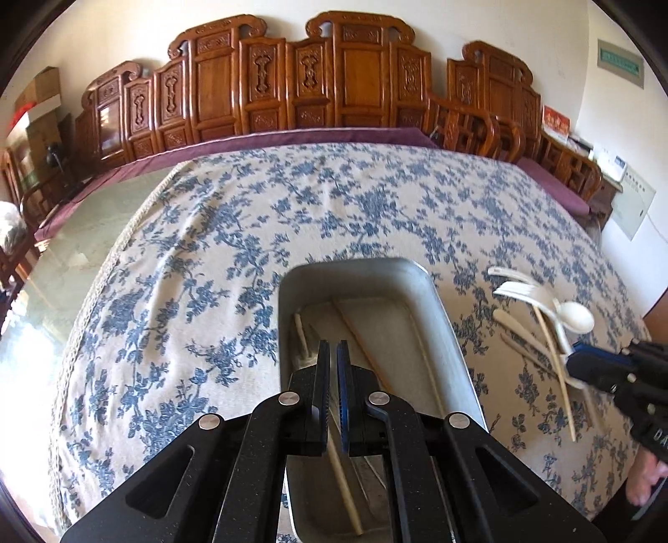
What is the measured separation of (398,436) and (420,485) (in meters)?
0.019

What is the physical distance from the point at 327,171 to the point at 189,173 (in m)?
0.309

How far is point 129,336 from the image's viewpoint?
0.211 metres

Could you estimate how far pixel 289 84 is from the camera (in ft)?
2.983

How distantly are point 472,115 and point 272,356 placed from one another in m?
0.977

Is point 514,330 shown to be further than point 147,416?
Yes

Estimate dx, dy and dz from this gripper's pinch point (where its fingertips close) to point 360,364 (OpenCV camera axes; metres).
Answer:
(0.023, 0.033, 0.077)

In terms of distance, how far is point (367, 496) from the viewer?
0.441 ft

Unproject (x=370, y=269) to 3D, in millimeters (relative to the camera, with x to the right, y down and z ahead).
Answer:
(31, -13, 220)

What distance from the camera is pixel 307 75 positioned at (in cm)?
89.0

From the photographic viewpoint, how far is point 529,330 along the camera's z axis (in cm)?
22.7

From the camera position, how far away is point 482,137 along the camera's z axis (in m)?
0.691

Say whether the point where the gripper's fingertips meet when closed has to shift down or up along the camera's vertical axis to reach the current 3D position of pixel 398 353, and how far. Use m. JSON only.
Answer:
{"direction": "down", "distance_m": 0.026}

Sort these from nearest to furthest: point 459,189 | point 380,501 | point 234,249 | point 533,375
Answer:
point 380,501 < point 533,375 < point 234,249 < point 459,189

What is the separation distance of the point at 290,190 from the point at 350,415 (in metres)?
0.382

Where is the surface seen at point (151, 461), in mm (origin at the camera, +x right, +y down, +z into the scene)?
(-50, 49, 44)

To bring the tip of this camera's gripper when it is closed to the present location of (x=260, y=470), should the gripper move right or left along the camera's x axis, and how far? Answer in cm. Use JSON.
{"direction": "left", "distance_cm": 1.8}

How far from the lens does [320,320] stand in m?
0.232

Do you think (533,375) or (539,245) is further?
(539,245)

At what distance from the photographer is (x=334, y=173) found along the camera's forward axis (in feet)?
1.437

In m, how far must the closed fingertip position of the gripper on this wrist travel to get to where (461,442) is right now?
0.084

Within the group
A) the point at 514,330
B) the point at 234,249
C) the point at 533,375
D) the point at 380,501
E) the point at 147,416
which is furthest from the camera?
the point at 234,249

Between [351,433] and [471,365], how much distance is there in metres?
0.185

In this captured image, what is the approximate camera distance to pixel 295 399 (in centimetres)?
7.9

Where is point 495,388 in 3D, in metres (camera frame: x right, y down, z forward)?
(0.149, 0.096, 0.187)

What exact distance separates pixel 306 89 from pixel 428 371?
123.6 centimetres
